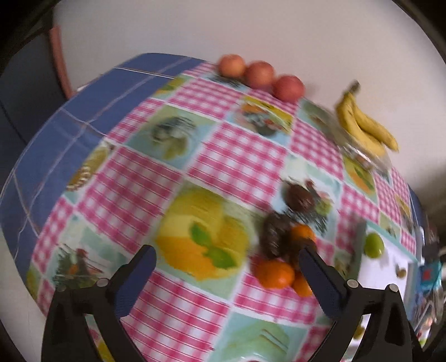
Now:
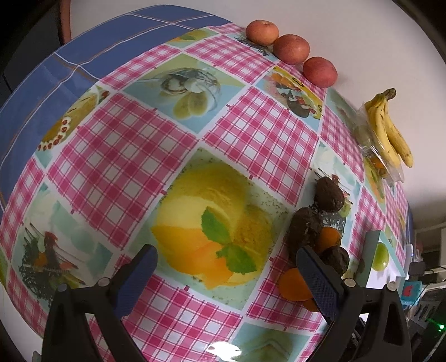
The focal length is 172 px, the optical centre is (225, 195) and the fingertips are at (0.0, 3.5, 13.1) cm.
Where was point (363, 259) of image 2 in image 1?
[355, 251]
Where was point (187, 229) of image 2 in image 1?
[179, 237]
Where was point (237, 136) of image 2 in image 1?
[212, 166]
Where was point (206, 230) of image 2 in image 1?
[193, 238]
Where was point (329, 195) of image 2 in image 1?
[297, 199]
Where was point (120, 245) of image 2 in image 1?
[134, 253]
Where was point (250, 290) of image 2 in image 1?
[233, 282]
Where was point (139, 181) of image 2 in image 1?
[144, 208]
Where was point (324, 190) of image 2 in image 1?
[292, 195]
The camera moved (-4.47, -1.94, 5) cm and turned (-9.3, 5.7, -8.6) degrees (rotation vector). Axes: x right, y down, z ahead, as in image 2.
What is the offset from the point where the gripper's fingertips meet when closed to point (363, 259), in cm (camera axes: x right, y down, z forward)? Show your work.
Match in image 1: (355, 251)
Lens distortion: too large to triangulate
Depth ≈ 19.0 cm
Right of the camera ≈ 21.6 cm
Down from the camera ≈ 10.0 cm
From the fingertips = (right, down, depth) − fingertips = (21.6, 10.0, 19.0) − (0.0, 3.5, 13.1) = (21.6, 6.5, 5.9) cm
If I closed now, would that point be between the fingertips? no
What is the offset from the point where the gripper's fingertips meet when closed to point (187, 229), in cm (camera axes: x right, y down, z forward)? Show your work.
Match in image 1: (179, 237)
Lens distortion: too large to triangulate
Depth ≈ 13.7 cm
Right of the camera ≈ -3.2 cm
Down from the camera ≈ 2.8 cm
From the fingertips = (right, down, depth) − fingertips = (-3.2, 2.8, 13.7) − (0.0, 3.5, 13.1) = (-3.2, -0.7, 0.6) cm
If I closed now, would that point be between the fingertips? maybe
